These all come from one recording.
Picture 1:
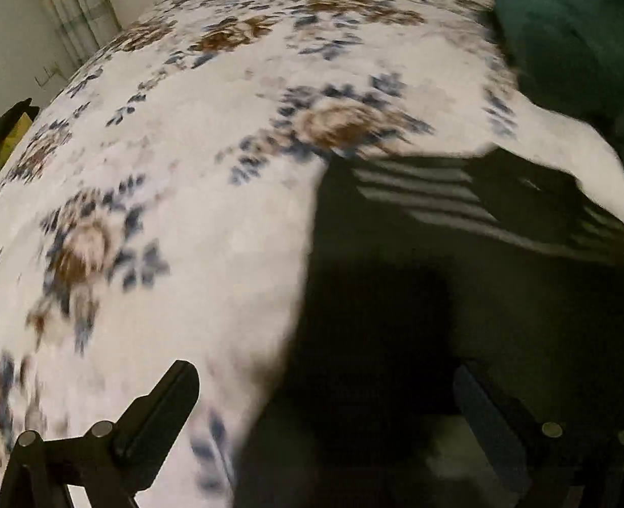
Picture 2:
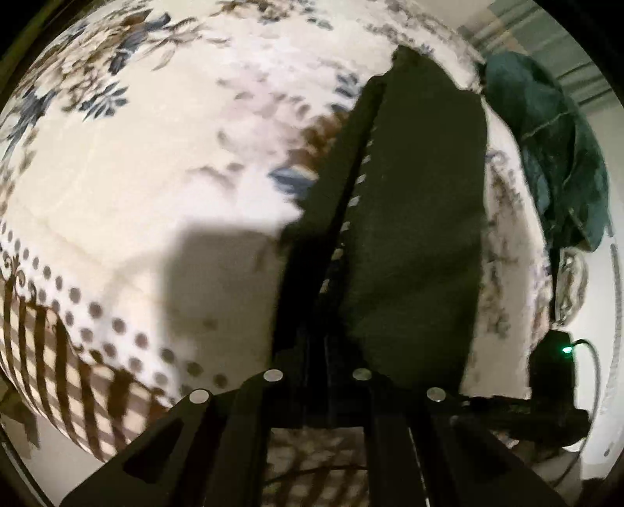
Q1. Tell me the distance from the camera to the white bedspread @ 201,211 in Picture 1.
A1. 0.294 m

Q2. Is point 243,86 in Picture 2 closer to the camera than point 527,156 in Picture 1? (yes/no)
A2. yes

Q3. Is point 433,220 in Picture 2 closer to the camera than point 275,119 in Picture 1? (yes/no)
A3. yes

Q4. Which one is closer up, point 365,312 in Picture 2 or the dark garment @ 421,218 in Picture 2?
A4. point 365,312 in Picture 2

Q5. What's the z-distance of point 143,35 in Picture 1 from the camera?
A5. 0.573 m

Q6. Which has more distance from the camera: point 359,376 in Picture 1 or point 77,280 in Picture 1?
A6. point 77,280 in Picture 1

